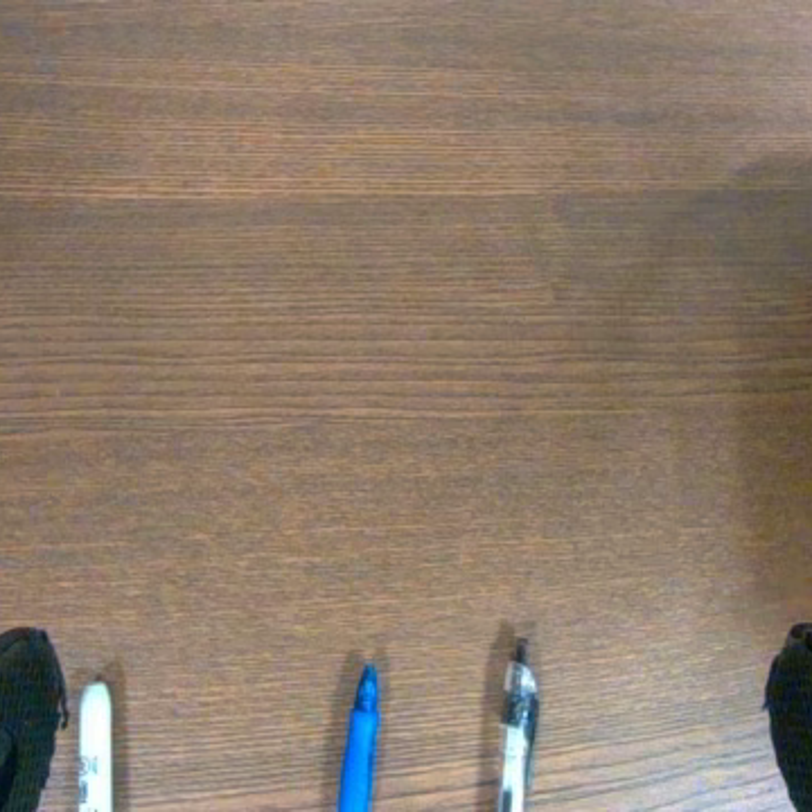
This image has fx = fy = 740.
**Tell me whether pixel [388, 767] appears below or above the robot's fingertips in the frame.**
Below

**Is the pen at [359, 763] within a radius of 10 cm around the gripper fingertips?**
No

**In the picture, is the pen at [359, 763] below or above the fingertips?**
Below

